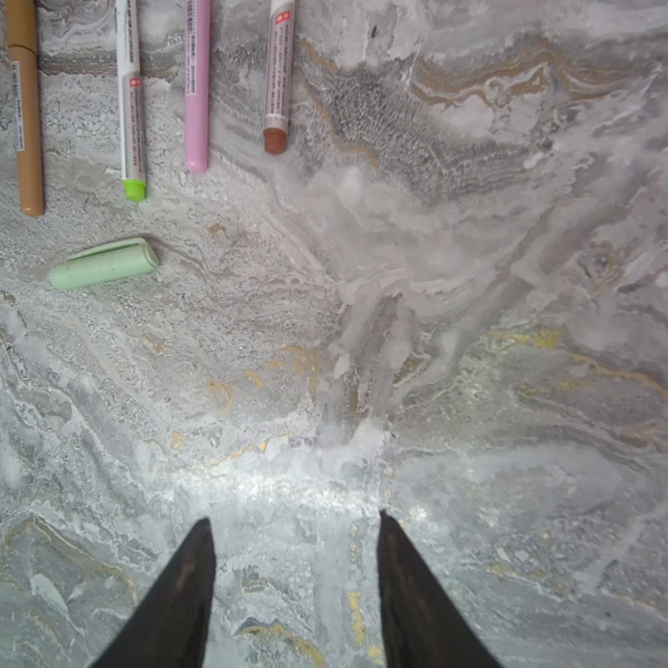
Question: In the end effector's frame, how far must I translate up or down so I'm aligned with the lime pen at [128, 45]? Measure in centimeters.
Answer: 11.9 centimetres up

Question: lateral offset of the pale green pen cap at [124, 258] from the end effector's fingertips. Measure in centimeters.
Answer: 8.0 centimetres left

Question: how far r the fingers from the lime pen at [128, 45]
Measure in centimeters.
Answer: approximately 21.1 centimetres

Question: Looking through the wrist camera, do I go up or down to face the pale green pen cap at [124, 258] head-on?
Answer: up

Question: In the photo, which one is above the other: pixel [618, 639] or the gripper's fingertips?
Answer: the gripper's fingertips

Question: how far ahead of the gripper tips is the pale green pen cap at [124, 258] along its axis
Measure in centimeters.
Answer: approximately 11.6 centimetres

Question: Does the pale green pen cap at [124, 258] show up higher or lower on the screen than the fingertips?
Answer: higher

